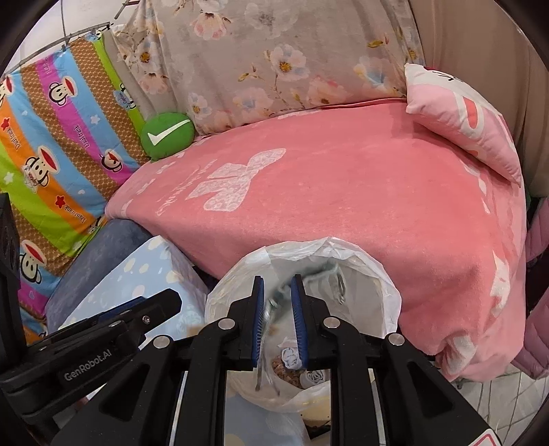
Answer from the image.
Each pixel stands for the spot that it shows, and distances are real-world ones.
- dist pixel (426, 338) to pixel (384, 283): 17.8 centimetres
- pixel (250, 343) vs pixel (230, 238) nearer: pixel (250, 343)
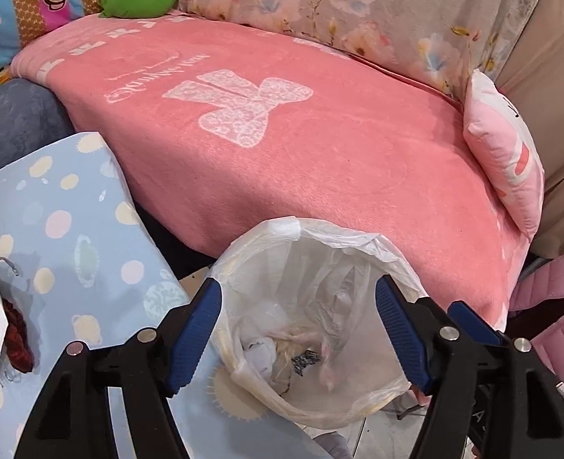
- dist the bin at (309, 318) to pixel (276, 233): 21.1 centimetres
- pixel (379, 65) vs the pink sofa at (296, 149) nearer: the pink sofa at (296, 149)
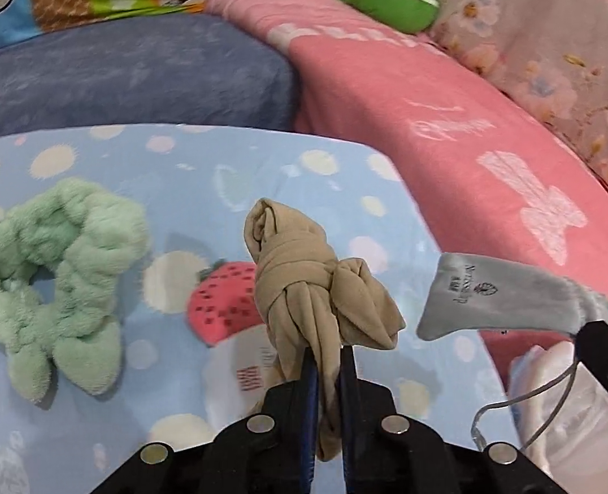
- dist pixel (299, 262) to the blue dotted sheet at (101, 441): 19.9 centimetres
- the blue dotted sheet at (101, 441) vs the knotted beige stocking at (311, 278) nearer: the knotted beige stocking
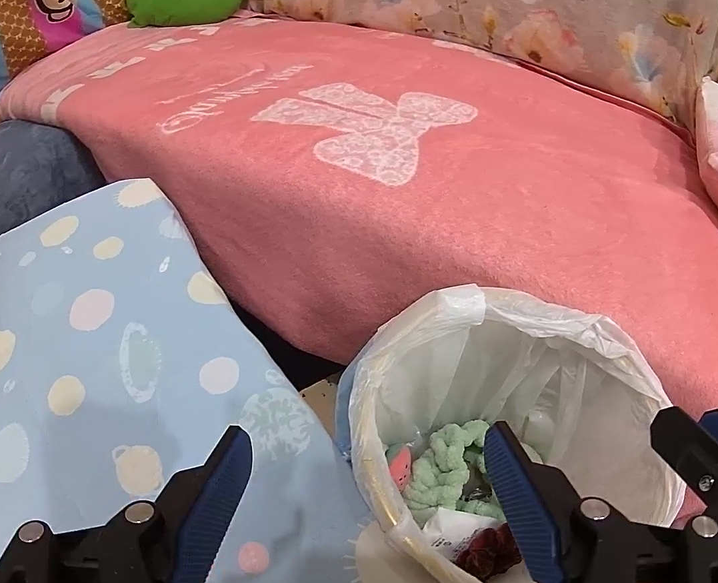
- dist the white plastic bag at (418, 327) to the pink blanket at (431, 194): 14.5 centimetres
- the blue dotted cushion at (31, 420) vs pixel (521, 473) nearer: pixel (521, 473)
